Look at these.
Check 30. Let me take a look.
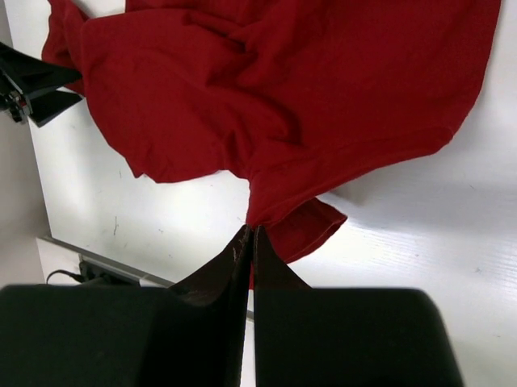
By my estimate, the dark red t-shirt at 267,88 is 32 centimeters from the camera.
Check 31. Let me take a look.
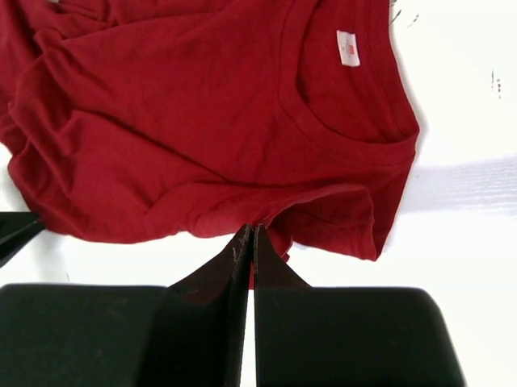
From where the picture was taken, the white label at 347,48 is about 26 centimeters away.
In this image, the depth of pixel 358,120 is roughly 27 centimeters.
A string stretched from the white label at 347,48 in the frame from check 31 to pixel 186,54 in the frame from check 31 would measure 16 centimeters.
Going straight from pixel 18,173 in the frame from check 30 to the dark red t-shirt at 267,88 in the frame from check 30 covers 68 centimeters.
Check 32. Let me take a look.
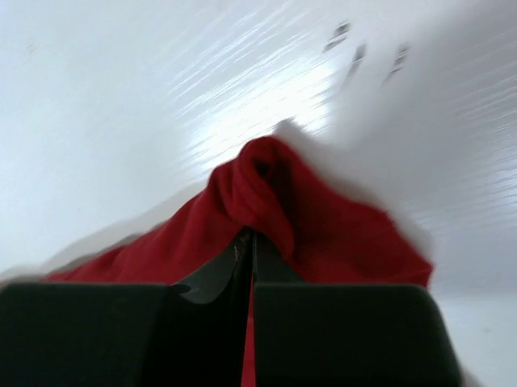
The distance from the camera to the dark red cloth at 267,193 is 13 centimeters.
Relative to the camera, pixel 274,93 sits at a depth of 13 centimeters.
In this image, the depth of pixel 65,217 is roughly 21 centimeters.
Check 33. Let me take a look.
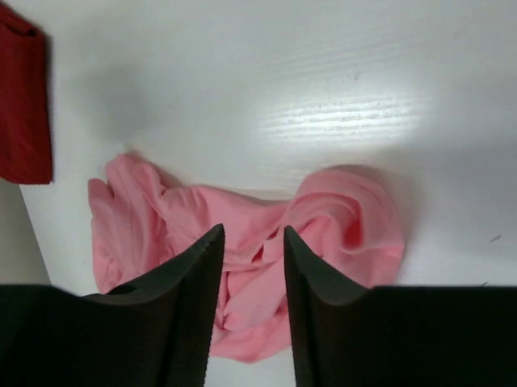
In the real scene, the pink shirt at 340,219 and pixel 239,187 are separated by 11 centimeters, point to point.
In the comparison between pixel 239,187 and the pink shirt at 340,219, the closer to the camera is the pink shirt at 340,219.
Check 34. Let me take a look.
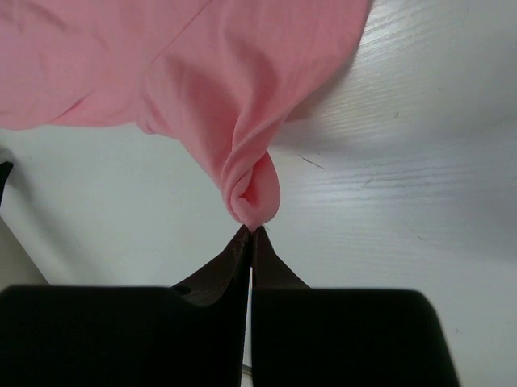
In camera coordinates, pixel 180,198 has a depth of 28 centimeters.
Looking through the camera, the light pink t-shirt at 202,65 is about 19 centimeters away.
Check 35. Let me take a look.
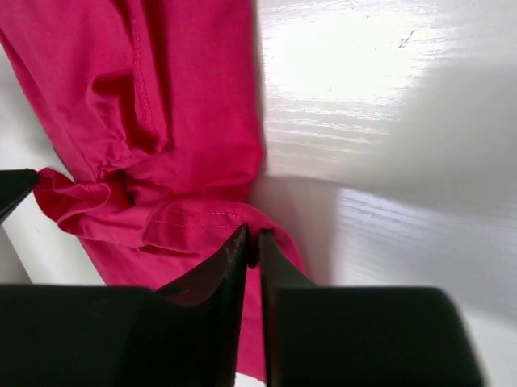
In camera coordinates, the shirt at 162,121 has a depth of 18 centimeters.
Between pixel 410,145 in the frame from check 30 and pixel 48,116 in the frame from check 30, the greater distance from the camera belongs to pixel 48,116 in the frame from check 30.
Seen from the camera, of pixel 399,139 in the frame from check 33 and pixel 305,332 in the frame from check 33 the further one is pixel 399,139 in the frame from check 33.
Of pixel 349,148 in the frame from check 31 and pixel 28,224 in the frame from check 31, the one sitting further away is pixel 28,224 in the frame from check 31.
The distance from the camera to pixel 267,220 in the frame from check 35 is 16 centimeters.
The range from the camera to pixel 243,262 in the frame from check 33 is 31 centimeters.
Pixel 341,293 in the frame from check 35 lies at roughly 3 centimeters from the camera.
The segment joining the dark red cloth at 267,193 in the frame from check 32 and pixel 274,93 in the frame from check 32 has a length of 4 centimeters.
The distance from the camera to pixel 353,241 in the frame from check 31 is 28 centimeters.
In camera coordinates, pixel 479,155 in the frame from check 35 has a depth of 12 centimeters.
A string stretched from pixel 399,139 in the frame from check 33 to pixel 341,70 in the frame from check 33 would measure 6 centimeters.
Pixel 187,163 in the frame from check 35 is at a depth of 19 centimeters.
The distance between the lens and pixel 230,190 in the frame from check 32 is 14 centimeters.
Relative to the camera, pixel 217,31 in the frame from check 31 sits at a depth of 30 centimeters.
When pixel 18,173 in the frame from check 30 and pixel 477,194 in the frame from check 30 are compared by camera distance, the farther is pixel 18,173 in the frame from check 30.
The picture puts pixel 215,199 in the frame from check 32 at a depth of 15 centimeters.
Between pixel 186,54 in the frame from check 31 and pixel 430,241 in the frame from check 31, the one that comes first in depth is pixel 430,241 in the frame from check 31.
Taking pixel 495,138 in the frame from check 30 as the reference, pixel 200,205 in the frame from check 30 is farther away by 19 centimeters.
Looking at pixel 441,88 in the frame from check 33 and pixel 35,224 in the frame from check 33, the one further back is pixel 35,224 in the frame from check 33.
